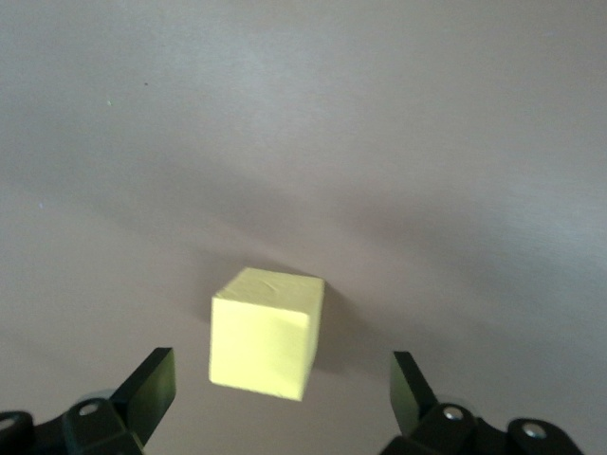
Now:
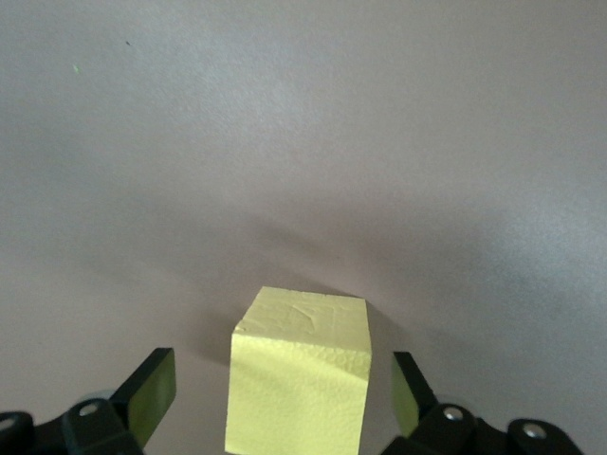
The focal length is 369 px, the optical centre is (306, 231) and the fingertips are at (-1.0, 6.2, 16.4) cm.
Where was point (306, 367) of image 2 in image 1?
[264, 323]
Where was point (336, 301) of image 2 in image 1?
[299, 280]
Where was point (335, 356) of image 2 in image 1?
[285, 316]
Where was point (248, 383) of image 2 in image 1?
[224, 333]
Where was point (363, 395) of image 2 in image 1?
[306, 346]
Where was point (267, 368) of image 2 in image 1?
[237, 323]
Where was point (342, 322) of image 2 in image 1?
[297, 294]
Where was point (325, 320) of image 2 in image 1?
[285, 292]
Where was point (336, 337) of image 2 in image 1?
[288, 304]
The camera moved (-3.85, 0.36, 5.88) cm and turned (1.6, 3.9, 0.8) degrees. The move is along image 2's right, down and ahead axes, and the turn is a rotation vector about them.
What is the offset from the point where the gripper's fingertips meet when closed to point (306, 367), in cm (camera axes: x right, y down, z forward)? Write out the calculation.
In image 1: (264, 323)
Lens distortion: small
Without the rotation = (264, 323) rotated by (-1.6, -3.9, -0.8) degrees = (239, 336)
Disparity in x = 239 - 306 = -67 px
Pixels from centre = 239 - 306 = -67 px
Depth = (focal length × move right - pixels from centre × move ahead) / disparity = (369 × (-3.85) - (-67) × 5.88) / (-67) = (-1420.65 - (-393.96)) / (-67) = -1026.69 / (-67) = 15.3 cm
Right of the camera = (x - centre x) × depth / focal length = (306 - 306) × 15.3 / 369 = 0.0 cm
Down from the camera = (y - centre y) × depth / focal length = (367 - 231) × 15.3 / 369 = 5.6 cm
Offset = (right, down, depth) - fingertips = (0.0, 5.6, 15.3) - (-1.0, 6.2, 16.4) = (1.0, -0.6, -1.1) cm
Would the fingertips close on that exact spot? yes
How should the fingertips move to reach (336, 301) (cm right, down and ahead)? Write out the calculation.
In image 1: (299, 280)
Lens distortion: small
Without the rotation = (299, 280) rotated by (-1.6, -3.9, -0.8) degrees = (274, 291)
Disparity in x = 274 - 336 = -62 px
Pixels from centre = 274 - 306 = -32 px
Depth = (focal length × move right - pixels from centre × move ahead) / disparity = (369 × (-3.85) - (-32) × 5.88) / (-62) = (-1420.65 - (-188.16)) / (-62) = -1232.49 / (-62) = 19.9 cm
Right of the camera = (x - centre x) × depth / focal length = (336 - 306) × 19.9 / 369 = 1.6 cm
Down from the camera = (y - centre y) × depth / focal length = (301 - 231) × 19.9 / 369 = 3.8 cm
Offset = (right, down, depth) - fingertips = (1.6, 3.8, 19.9) - (-1.0, 6.2, 16.4) = (2.6, -2.4, 3.5) cm
Would the fingertips close on that exact spot? no
